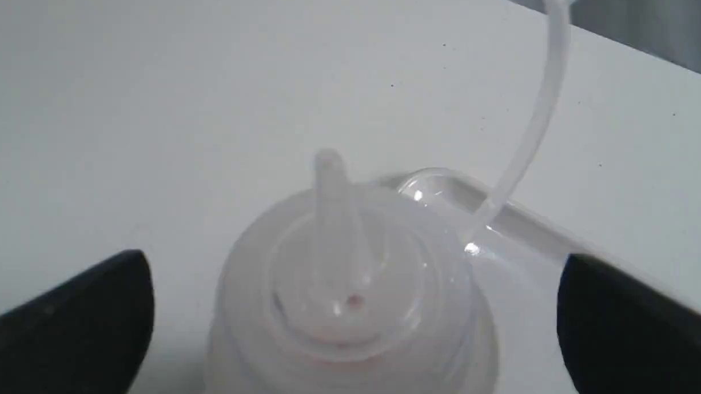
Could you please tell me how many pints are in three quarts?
Three quarts equal six pints.

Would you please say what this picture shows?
A close-up of a translucent whitish plastic object with a pointed tip, seen between two dark gripper fingers on a pale surface.

How far does the camera sit from the cap strap located at (541, 119)? Answer in a sentence.
Its depth is about 0.377 m.

what depth is pixel (375, 43) at
Tell me briefly.
Roughly 0.427 m.

camera to pixel (134, 56) distance pls
Tell me briefly.
Roughly 0.406 m from the viewpoint.

farther from camera: pixel (467, 291) or pixel (417, 159)? Answer in a sentence.
I think pixel (417, 159).

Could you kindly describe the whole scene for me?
A rounded, translucent plastic piece with a narrow nozzle-like tip sits near the centre, with dark gripper fingers to its left and right. A thin, curved whitish strip or tube rises behind it towards the top of the photo. The background is a pale, plain surface with a few small dark specks, and a shiny-edged clear or pale item lies behind on the right.

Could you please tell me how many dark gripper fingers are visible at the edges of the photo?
Two dark fingers

